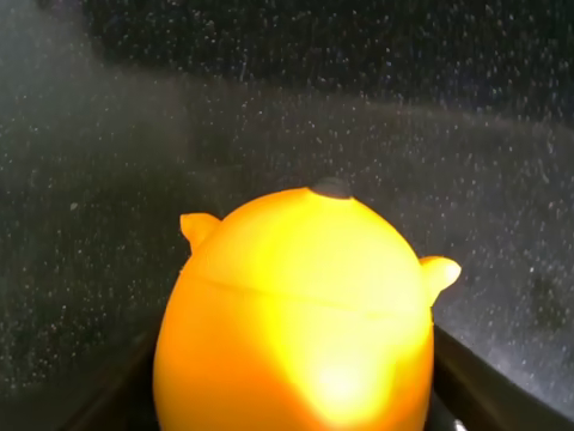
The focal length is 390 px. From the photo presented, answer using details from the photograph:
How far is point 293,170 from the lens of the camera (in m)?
0.208

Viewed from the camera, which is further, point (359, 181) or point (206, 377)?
point (359, 181)

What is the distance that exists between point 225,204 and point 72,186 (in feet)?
0.288

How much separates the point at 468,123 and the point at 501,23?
64 millimetres

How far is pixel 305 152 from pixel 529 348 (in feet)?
0.470

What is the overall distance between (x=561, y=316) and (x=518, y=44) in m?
0.145

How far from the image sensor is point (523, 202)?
0.198 metres

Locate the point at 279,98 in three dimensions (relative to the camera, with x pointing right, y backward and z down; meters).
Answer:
(-0.004, -0.217, -0.065)

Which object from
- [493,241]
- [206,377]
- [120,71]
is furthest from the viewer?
[120,71]

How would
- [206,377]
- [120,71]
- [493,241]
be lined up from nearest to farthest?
[206,377]
[493,241]
[120,71]

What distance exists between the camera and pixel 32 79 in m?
0.227

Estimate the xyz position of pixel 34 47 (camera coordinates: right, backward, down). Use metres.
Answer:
(-0.156, -0.232, -0.104)

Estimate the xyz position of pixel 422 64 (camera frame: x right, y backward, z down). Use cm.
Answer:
(7.5, -21.7, -8.4)

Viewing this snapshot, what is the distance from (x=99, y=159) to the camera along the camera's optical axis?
214 millimetres

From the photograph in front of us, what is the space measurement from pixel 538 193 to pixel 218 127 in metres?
0.170

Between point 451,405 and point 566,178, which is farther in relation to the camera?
point 566,178

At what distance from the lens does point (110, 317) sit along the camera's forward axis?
0.194 metres

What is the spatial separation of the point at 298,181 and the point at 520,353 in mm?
134

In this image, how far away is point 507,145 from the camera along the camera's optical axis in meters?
0.205

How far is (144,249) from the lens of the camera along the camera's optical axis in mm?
202

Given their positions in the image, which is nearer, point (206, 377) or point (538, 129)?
point (206, 377)

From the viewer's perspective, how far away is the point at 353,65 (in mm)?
219

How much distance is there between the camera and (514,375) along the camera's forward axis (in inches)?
7.15
